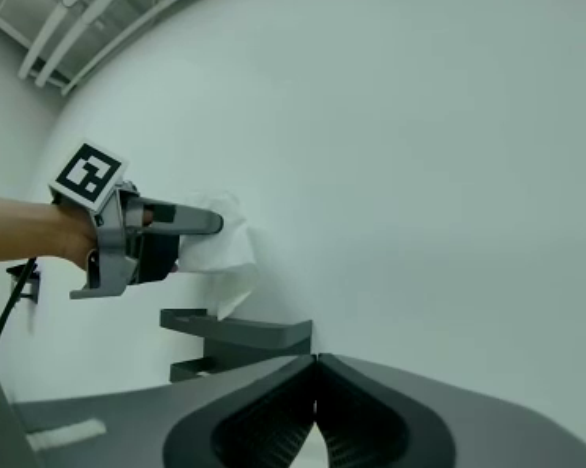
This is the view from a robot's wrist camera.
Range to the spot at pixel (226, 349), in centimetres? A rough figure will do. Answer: About 35 cm.
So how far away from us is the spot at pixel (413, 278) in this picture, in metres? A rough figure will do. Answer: Somewhere near 0.27 m.
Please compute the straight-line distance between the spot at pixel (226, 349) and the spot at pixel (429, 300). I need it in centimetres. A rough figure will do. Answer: It comes to 31 cm.
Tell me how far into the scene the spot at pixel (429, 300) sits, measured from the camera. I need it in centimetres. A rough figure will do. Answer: Approximately 25 cm.
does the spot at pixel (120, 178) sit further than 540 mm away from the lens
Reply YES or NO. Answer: NO.
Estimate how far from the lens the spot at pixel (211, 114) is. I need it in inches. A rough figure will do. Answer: Depth: 19 in.
